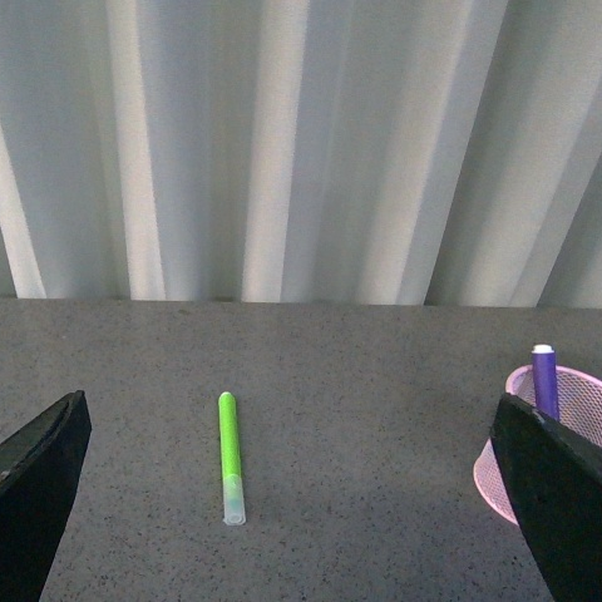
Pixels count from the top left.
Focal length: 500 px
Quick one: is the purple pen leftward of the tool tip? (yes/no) No
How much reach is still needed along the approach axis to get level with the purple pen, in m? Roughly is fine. 0.23 metres
